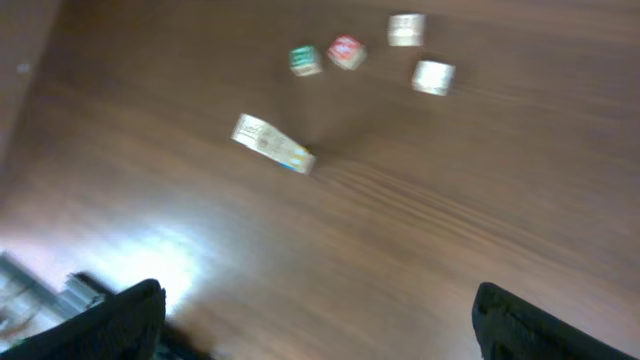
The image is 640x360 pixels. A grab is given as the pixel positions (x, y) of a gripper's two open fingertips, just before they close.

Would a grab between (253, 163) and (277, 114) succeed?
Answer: Yes

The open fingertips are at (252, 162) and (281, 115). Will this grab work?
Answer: Yes

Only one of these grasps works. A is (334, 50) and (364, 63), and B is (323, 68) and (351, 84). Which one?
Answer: A

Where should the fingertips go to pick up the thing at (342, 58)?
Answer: [[340, 78], [357, 34]]

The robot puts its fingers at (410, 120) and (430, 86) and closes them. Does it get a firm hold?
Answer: No

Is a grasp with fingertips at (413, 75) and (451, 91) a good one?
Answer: Yes

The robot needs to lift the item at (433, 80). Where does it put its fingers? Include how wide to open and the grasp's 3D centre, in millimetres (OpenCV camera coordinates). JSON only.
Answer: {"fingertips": [[418, 55], [448, 108]], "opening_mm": 86, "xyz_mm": [152, -128, 425]}

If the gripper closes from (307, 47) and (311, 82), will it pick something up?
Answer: Yes

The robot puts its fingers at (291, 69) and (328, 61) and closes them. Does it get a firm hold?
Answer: Yes

